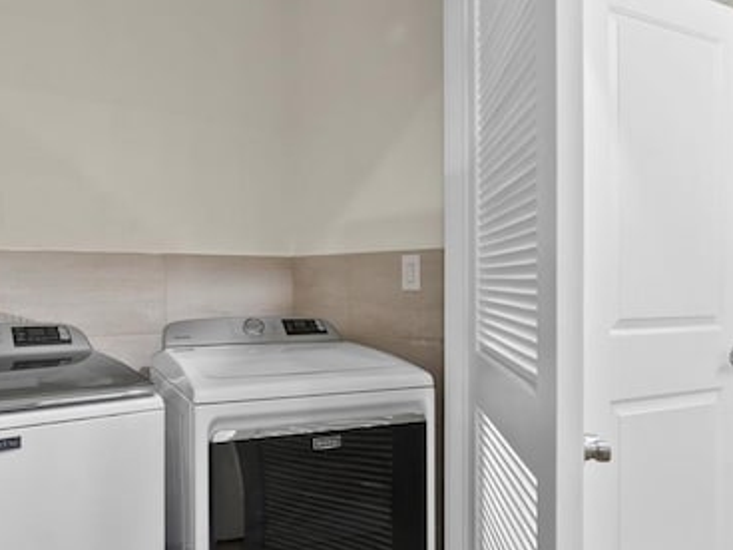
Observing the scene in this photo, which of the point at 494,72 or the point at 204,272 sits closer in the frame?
the point at 494,72

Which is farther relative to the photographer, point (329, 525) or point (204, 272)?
point (204, 272)

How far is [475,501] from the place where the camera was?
1651 millimetres

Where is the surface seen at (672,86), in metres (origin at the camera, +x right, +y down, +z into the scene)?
(0.86, -0.54, 1.94)

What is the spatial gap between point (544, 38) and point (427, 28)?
44.9 inches

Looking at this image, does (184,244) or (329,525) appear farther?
(184,244)

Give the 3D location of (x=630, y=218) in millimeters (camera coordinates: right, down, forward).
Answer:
(715, -157, 1841)

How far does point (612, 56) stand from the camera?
5.96ft

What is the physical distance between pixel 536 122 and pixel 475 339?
722mm

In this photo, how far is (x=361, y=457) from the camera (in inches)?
63.8

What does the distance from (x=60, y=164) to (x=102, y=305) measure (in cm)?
49

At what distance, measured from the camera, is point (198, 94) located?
2227mm

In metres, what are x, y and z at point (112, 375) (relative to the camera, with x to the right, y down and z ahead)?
(-0.61, 0.24, 1.36)

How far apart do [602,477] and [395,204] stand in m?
1.00

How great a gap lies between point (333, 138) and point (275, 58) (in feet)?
1.51

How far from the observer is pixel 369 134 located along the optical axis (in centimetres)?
220

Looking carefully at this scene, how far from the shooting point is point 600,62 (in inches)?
70.8

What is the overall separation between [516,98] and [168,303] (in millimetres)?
1438

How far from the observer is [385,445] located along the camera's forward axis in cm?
166

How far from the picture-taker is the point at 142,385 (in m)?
1.35

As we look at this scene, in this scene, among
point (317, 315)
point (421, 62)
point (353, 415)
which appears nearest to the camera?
point (353, 415)

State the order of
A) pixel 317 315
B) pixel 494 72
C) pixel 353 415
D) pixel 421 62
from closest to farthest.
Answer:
pixel 494 72
pixel 353 415
pixel 421 62
pixel 317 315

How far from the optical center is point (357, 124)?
7.37ft
